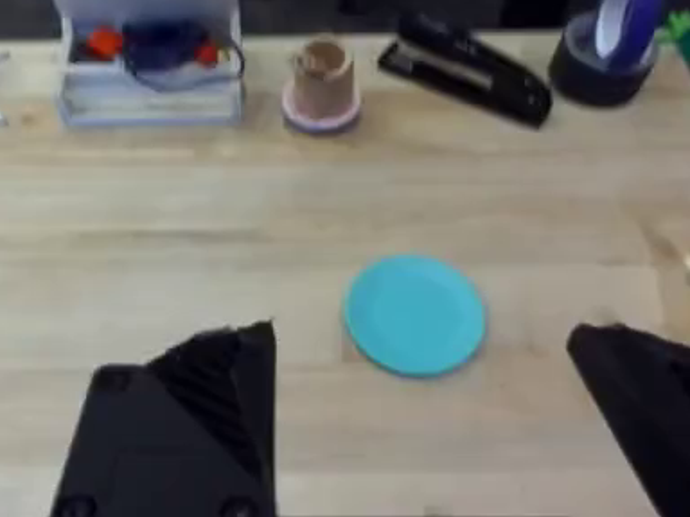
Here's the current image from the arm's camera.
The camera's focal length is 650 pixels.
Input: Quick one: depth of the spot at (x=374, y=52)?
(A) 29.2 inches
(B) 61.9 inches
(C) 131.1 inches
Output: A
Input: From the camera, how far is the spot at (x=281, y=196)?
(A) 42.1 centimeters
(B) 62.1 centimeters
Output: B
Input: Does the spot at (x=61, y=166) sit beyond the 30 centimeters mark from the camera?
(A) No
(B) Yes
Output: B
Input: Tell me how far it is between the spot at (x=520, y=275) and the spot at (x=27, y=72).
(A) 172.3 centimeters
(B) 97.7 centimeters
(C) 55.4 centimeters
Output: C
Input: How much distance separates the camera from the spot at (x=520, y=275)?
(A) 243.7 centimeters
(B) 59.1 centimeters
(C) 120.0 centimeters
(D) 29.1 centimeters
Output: B
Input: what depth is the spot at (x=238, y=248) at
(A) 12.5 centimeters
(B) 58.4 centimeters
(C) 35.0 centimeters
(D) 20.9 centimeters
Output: B
